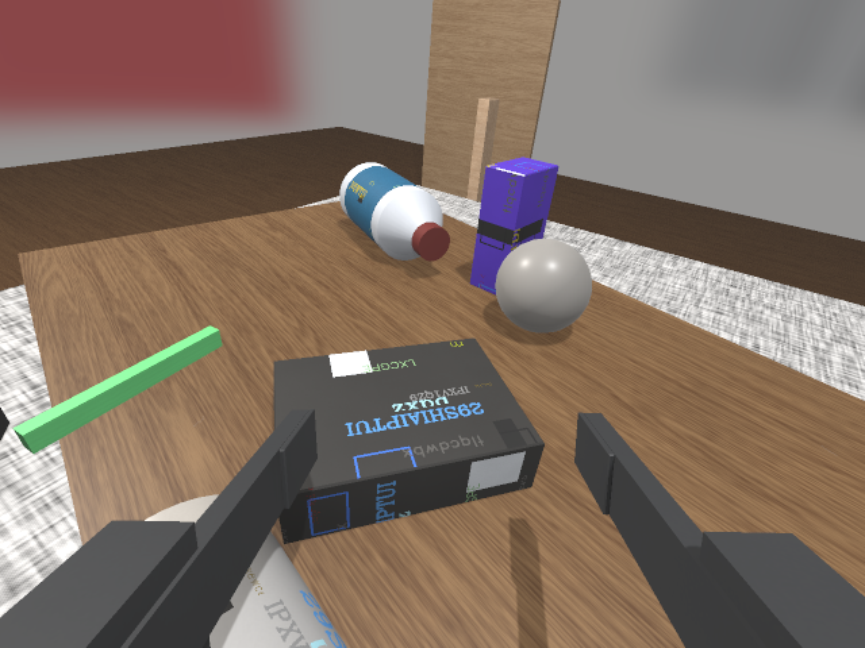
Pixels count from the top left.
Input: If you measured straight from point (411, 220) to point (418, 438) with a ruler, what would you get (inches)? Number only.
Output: 9
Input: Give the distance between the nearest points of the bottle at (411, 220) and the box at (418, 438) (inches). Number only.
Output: 5
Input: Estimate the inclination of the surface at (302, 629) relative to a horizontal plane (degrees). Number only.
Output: 40
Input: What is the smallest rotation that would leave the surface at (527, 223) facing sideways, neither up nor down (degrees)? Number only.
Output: 0
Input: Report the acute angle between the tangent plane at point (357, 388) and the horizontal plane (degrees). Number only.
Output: 0
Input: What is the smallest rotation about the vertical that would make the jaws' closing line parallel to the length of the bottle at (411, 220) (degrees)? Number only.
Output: 59
